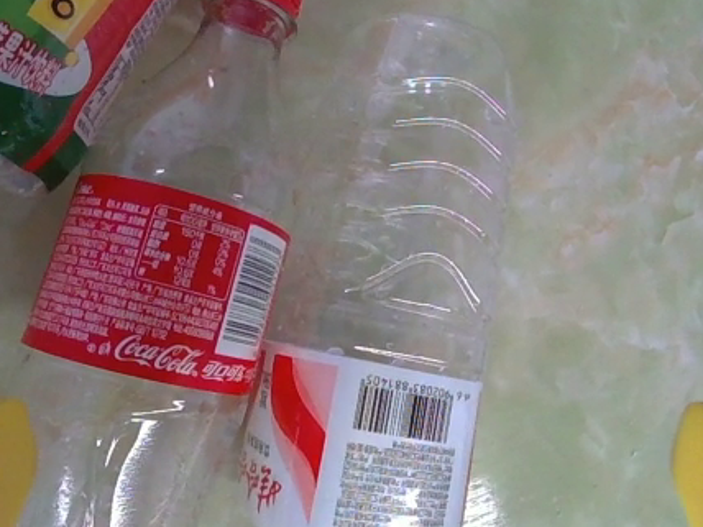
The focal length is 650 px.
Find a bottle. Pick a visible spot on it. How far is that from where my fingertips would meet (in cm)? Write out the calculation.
Where the fingertips would meet: at (352, 393), depth ≈ 9.5 cm
Bottle: at (150, 314), depth ≈ 15.2 cm
Forward = object depth - fingertip depth = 15.2 - 9.5 = 5.7 cm
Right of the fingertips ≈ -4.7 cm
Down from the fingertips ≈ -0.1 cm
Straight-line distance = √(forward² + right² + down²) = √(5.7² + (-4.7)² + (-0.1)²) = 7.4 cm
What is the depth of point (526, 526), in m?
0.247
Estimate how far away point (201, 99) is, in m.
0.178
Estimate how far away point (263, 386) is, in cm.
18.2
